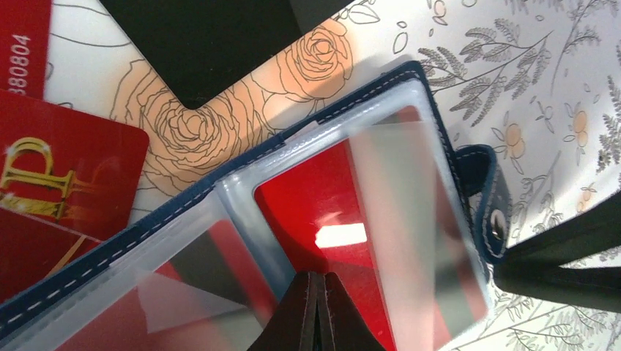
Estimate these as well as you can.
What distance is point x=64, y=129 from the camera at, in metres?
About 0.070 m
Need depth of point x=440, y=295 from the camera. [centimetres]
About 10.7 cm
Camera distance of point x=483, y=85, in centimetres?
About 13.1 cm
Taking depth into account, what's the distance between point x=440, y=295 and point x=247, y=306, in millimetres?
About 66 mm
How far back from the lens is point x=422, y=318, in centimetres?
About 10.6 cm
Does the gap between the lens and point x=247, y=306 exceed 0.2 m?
No
